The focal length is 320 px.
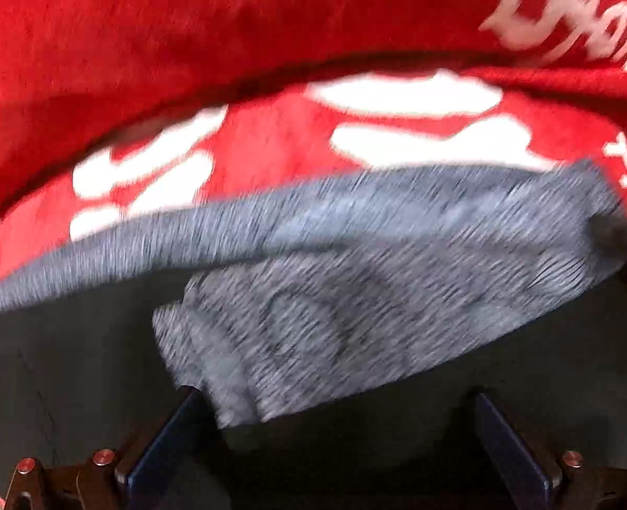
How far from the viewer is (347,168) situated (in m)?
0.168

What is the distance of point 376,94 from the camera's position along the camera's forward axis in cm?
18.3

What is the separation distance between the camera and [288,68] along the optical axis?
18.2cm

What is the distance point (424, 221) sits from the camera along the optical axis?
12.2cm

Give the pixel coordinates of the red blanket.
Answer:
(126, 46)

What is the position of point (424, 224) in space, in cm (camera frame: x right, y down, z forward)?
(4.4, -1.3, 12.2)

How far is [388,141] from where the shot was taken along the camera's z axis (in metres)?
0.172

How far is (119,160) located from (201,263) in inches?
5.49

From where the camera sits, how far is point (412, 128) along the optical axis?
0.567 ft

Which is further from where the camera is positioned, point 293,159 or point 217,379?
point 293,159

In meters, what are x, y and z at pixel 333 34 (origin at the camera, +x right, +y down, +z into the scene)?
(0.008, -0.127, 0.151)

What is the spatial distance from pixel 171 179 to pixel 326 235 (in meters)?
0.118

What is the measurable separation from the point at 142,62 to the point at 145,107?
0.050 metres

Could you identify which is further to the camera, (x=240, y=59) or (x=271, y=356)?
(x=240, y=59)

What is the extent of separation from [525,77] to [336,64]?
0.127 meters

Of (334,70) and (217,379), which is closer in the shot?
(217,379)

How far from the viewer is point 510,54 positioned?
0.507 ft

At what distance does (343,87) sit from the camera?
187 millimetres
